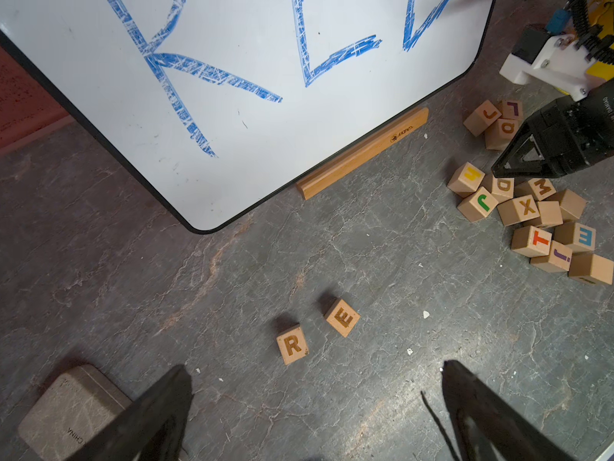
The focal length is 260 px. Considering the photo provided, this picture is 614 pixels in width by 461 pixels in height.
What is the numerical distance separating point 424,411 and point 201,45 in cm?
40.8

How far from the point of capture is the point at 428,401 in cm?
31.0

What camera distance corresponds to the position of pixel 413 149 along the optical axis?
0.38 meters

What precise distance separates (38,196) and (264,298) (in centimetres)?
32.3

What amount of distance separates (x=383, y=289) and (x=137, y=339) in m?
0.31

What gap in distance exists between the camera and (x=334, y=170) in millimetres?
305

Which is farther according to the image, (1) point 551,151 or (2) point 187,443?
(2) point 187,443

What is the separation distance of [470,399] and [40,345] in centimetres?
44.2

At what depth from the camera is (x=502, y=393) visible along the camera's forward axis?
313 mm

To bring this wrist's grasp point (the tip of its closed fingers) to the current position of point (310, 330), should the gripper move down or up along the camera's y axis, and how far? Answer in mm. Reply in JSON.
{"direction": "down", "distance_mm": 67}

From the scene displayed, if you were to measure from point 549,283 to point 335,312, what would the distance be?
0.987ft

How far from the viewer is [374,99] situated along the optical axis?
290mm

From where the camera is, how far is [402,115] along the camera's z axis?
0.33 m

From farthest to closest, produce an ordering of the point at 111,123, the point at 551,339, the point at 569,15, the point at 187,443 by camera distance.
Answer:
the point at 551,339
the point at 187,443
the point at 569,15
the point at 111,123

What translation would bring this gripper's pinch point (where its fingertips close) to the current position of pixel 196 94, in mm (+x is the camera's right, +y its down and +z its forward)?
(-87, -146, 103)

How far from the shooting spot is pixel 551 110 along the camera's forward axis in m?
0.23

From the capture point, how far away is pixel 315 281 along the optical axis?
0.34 meters

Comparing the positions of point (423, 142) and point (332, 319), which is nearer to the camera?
point (332, 319)

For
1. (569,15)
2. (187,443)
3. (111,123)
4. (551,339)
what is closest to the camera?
(111,123)

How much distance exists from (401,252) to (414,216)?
0.05 metres

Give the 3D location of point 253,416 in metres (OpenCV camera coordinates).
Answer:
(-0.061, 0.202, 0.305)

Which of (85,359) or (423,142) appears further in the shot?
(423,142)

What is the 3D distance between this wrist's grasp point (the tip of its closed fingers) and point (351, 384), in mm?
256

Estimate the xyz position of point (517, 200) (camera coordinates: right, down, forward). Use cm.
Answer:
(28.0, -3.7, 33.2)

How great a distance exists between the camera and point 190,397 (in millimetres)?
99

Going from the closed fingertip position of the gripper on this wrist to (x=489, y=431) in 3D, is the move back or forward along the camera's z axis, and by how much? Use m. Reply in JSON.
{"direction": "back", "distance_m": 0.027}

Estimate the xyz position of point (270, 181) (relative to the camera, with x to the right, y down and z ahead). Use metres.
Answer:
(-0.040, -0.051, 0.290)
